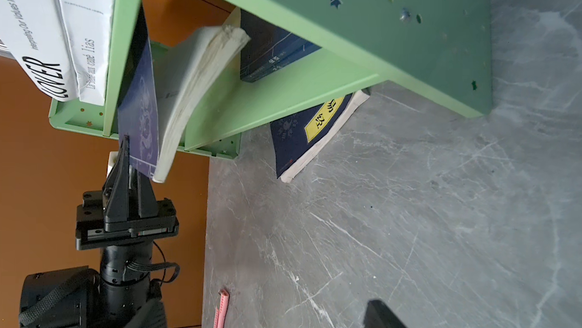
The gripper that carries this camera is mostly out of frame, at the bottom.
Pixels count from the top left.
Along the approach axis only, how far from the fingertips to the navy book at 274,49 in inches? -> About 8.7 in.
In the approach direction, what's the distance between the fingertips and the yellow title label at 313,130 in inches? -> About 12.7 in.
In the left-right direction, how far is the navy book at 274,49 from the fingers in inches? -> Right 0.5 in.
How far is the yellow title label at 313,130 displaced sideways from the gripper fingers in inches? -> Right 3.1 in.
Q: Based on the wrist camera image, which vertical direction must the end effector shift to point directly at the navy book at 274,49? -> Up.
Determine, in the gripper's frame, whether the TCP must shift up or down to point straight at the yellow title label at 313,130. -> Down.
